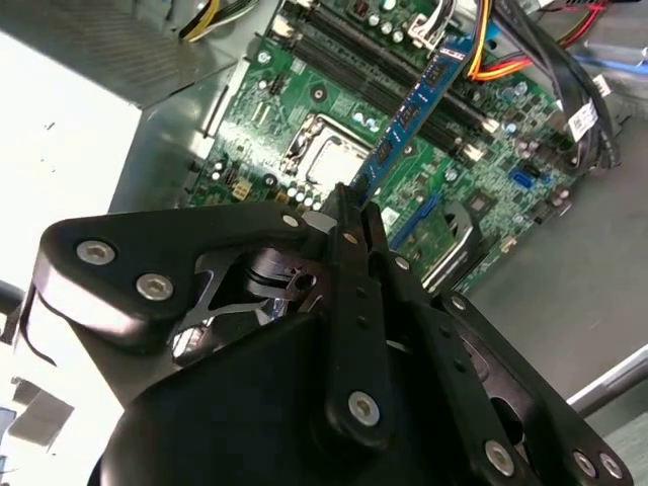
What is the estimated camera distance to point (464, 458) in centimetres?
6.5

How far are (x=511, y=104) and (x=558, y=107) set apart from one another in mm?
31

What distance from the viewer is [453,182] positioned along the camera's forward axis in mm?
302

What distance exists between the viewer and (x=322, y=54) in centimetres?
26.0

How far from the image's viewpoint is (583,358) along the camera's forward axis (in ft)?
0.74

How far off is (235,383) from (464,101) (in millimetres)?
254

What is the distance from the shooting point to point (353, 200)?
0.515 feet

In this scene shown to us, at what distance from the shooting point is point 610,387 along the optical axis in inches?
7.38

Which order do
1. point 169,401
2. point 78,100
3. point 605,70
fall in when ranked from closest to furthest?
point 169,401
point 78,100
point 605,70

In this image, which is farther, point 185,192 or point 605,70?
point 185,192

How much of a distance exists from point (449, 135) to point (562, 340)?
0.499 ft

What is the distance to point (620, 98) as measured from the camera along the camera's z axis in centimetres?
24.8

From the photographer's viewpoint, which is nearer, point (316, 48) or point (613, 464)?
point (613, 464)

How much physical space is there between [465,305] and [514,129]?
19.6 centimetres

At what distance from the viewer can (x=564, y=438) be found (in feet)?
0.28

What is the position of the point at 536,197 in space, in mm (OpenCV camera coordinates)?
(163, -32, 304)

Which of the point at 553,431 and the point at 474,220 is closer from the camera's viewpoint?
the point at 553,431

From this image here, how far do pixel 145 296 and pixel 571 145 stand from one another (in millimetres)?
305

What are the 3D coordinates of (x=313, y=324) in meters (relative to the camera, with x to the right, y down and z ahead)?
(-0.002, 0.019, 0.089)

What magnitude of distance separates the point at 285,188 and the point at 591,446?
255mm

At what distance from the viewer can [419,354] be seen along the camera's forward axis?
0.297 ft

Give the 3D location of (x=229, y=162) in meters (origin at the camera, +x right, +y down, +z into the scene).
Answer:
(-0.071, -0.059, 0.304)

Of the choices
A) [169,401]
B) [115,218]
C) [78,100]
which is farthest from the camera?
[78,100]
